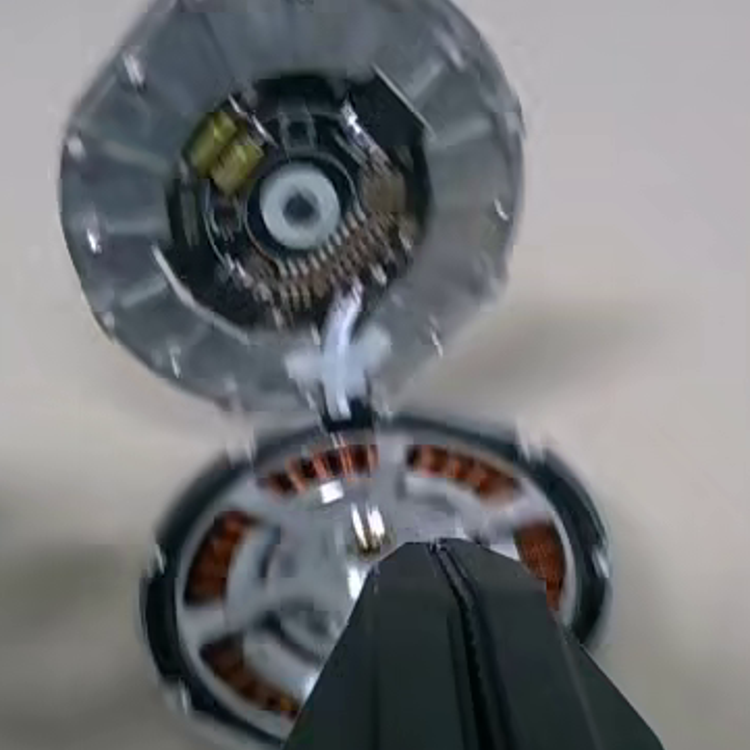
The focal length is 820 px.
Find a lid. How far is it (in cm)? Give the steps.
Position in the image: (293, 154)
Edges: (61, 196), (520, 196)
Size in the image = 520 - 61 = 459 px
Real size ~ 9.2 cm
Depth = focal length * real size / size in the image = 820 * 9.2 / 459 = 16.4 cm
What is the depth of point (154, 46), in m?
0.138
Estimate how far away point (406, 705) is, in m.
0.064
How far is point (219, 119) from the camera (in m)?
0.150
